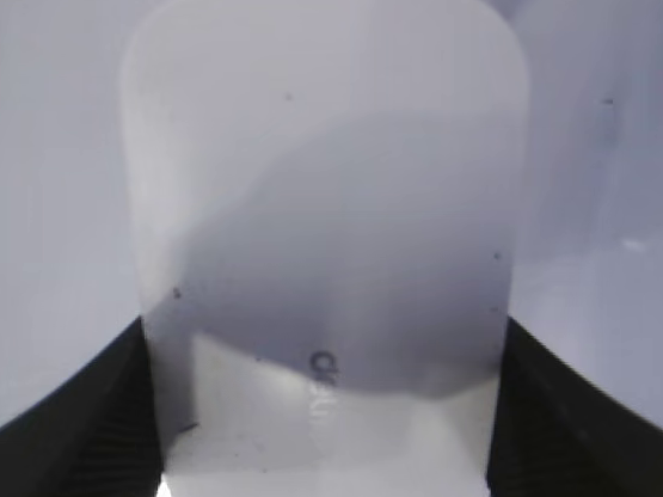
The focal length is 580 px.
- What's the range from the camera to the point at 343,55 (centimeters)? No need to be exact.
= 9
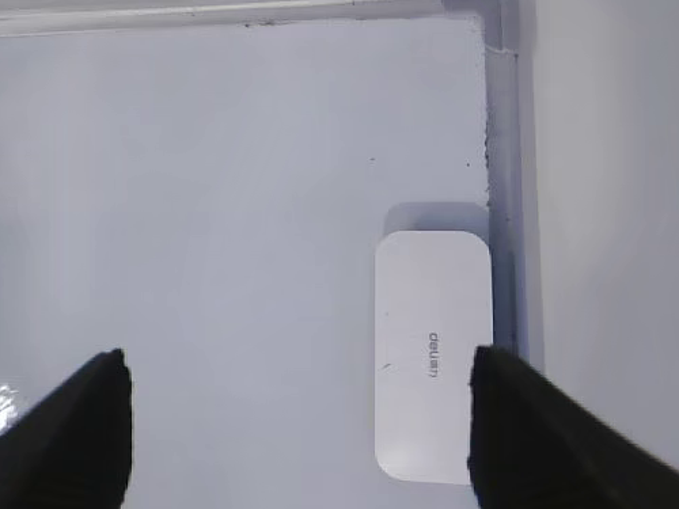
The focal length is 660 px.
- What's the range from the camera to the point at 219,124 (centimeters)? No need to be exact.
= 41
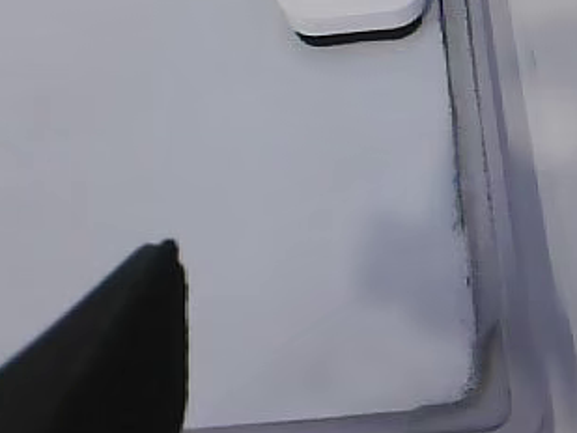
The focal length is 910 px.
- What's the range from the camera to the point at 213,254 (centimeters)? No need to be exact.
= 34
